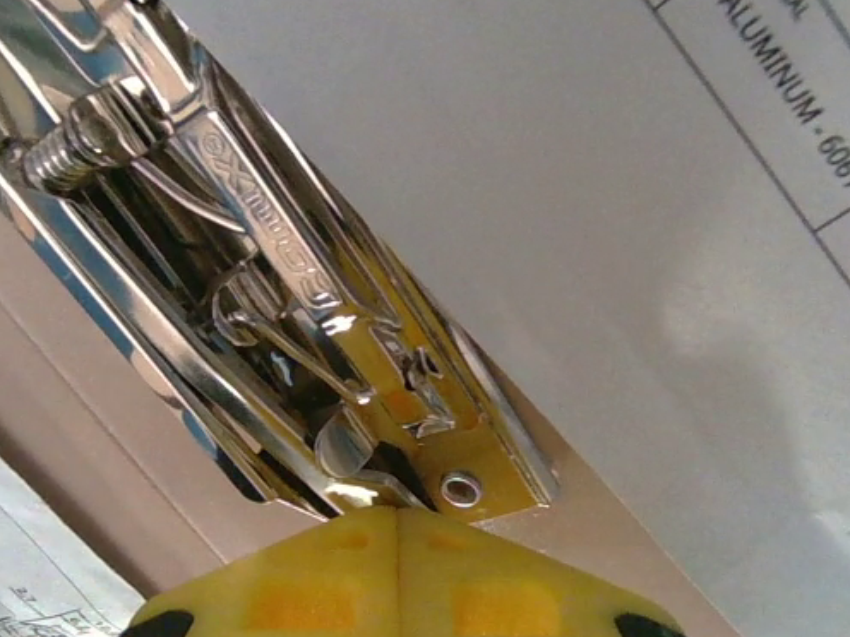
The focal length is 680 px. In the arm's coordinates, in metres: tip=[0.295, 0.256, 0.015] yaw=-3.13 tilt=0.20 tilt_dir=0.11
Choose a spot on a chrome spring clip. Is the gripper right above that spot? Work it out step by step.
Chrome spring clip: pixel (254, 297)
Going straight down, the gripper lands at: (406, 531)
Offset right in the image ≈ -0.020 m
Offset up in the image ≈ 0.035 m
Image right, in the arm's axes = (cos(yaw), sin(yaw)) = (cos(-3.13), sin(-3.13)) = (-1.000, -0.012)
Image up, in the arm's axes = (-sin(yaw), cos(yaw)) = (0.012, -1.000)
Move = offset right * image right + offset up * image up = -0.020 * (-1.000, -0.012) + 0.035 * (0.012, -1.000) = (0.020, -0.035) m
Goal = tip + move = (0.295, 0.256) + (0.020, -0.035) = (0.315, 0.221) m
Length of the move = sqrt(0.020^2 + (-0.035)^2) = 0.040 m
Lined up (within 0.02 m)? 0.040 >= 0.02, so no
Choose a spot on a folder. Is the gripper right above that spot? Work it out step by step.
Folder: pixel (2, 351)
Going straight down, the gripper lands at: (406, 531)
Offset right in the image ≈ -0.061 m
Offset up in the image ≈ 0.021 m
Image right, in the arm's axes = (cos(yaw), sin(yaw)) = (cos(-3.13), sin(-3.13)) = (-1.000, -0.012)
Image up, in the arm's axes = (-sin(yaw), cos(yaw)) = (0.012, -1.000)
Move = offset right * image right + offset up * image up = -0.061 * (-1.000, -0.012) + 0.021 * (0.012, -1.000) = (0.061, -0.020) m
Goal = tip + move = (0.295, 0.256) + (0.061, -0.020) = (0.356, 0.236) m
Length of the move = sqrt(0.061^2 + (-0.020)^2) = 0.064 m
Lined up (within 0.02 m)? 0.064 >= 0.02, so no
